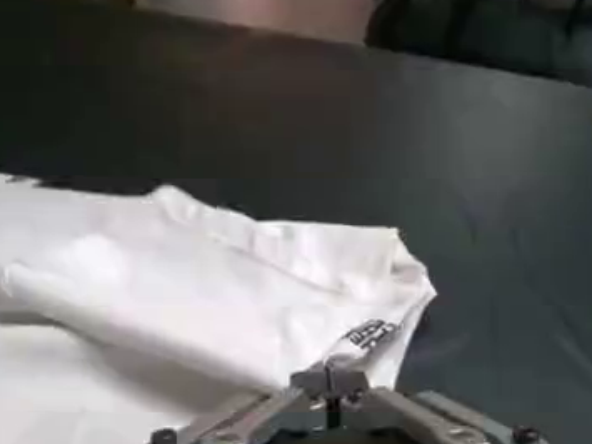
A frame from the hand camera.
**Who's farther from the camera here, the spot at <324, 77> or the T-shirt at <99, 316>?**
The spot at <324, 77>

